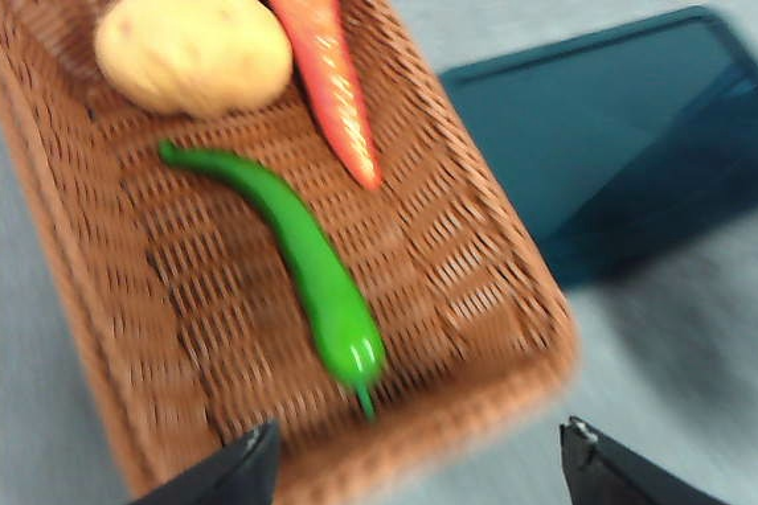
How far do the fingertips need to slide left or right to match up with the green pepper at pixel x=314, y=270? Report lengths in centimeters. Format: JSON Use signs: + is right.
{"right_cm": -5.2}

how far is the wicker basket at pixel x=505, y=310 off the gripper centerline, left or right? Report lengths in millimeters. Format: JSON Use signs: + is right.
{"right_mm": 41}

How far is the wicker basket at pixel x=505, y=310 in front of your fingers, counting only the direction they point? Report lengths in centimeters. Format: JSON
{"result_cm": 16.3}

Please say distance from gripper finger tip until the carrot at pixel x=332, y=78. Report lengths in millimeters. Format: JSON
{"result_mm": 246}

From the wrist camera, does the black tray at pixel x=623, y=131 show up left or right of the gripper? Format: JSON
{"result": "right"}

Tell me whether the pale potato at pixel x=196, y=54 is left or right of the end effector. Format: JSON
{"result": "left"}

